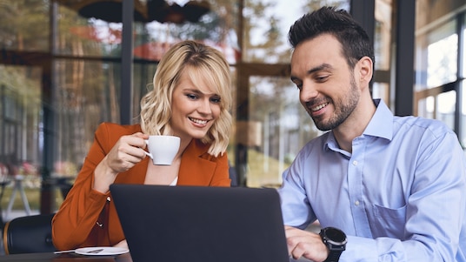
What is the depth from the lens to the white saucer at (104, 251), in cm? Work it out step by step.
Edge pixels: (73, 251), (128, 251)
Physical size across the view ≈ 15.1 cm
Apparent size = 128 - 73 = 55 px
Focal length ≈ 560 px
Depth = focal length * physical size / apparent size = 560 * 15.1 / 55 = 153.7 cm
